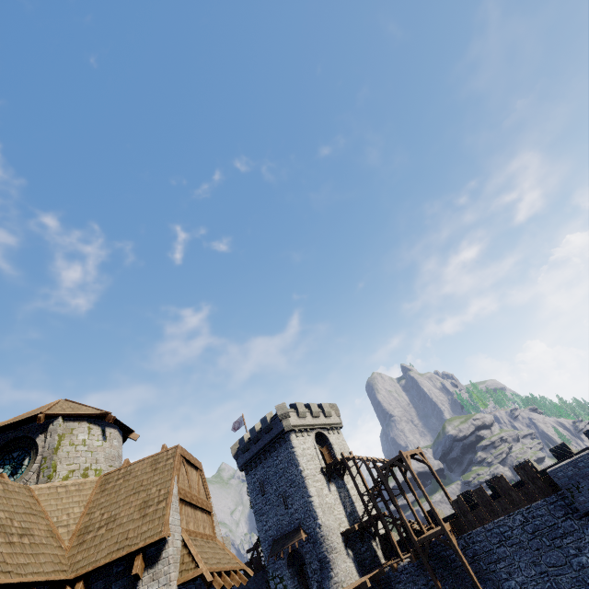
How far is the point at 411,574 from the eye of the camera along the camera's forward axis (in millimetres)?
24359

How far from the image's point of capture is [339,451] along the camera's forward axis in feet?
122

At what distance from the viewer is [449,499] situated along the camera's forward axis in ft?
88.6

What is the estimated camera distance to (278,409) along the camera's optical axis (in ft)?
116

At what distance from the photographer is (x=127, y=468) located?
37.3 ft

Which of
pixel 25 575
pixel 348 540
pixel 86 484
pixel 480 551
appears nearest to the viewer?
pixel 25 575

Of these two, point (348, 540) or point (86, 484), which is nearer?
point (86, 484)

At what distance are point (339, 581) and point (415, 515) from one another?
28.5 ft

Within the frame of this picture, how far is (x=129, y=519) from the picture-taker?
9.21 metres

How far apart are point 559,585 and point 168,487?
26.7 m

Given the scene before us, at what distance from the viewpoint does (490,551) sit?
72.6ft

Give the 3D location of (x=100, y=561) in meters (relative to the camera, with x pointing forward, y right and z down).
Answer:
(8.16, -5.37, 7.40)

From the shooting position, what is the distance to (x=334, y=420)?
133ft

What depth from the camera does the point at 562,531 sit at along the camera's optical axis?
65.1 ft

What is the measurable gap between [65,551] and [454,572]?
28.2 metres

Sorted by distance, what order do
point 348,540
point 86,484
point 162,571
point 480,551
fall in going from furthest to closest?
1. point 348,540
2. point 480,551
3. point 86,484
4. point 162,571

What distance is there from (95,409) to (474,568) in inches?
1148

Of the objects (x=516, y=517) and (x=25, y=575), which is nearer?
(x=25, y=575)

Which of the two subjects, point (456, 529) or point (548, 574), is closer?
point (548, 574)

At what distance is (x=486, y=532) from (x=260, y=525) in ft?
75.8

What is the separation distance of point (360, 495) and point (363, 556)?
485cm

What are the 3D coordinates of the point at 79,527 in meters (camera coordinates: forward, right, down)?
(9.39, -6.85, 7.44)

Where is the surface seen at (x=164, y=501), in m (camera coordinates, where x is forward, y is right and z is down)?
(9.54, -4.22, 6.69)
